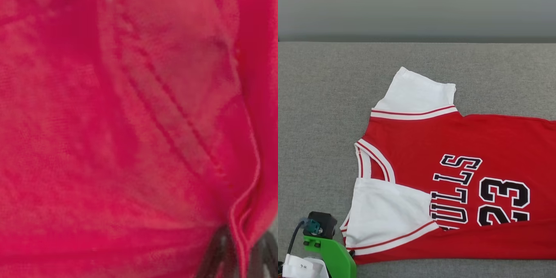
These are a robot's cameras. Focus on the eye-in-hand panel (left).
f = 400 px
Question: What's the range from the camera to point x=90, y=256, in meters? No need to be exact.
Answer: Approximately 0.10 meters.

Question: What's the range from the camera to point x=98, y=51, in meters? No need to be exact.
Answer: Approximately 0.09 meters.

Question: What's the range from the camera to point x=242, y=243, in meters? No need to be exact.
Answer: Approximately 0.08 meters.

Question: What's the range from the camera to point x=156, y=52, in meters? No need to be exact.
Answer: Approximately 0.09 meters.

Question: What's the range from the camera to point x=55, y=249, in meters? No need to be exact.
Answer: Approximately 0.10 meters.

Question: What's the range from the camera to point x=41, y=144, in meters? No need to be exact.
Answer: Approximately 0.10 meters.

